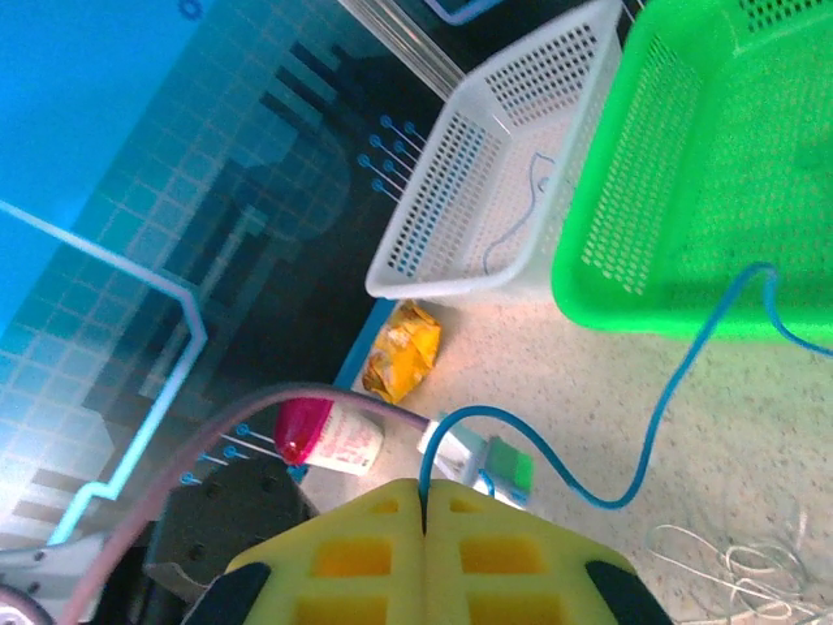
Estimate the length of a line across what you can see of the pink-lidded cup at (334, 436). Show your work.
Actual size ≈ 12.7 cm
Endpoints: (274, 427), (381, 443)
Apparent size = √((381 − 274)² + (443 − 427)²) = 108 px
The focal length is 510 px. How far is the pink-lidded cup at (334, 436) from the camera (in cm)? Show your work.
Distance from the camera = focal length × actual size ÷ apparent size = 510 × 12.7 ÷ 108 = 60.0 cm
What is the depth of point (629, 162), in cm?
43.3
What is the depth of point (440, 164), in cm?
67.6
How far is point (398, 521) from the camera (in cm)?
7.4
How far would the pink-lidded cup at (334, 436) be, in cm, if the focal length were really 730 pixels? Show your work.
Distance from the camera = focal length × actual size ÷ apparent size = 730 × 12.7 ÷ 108 = 85.8 cm
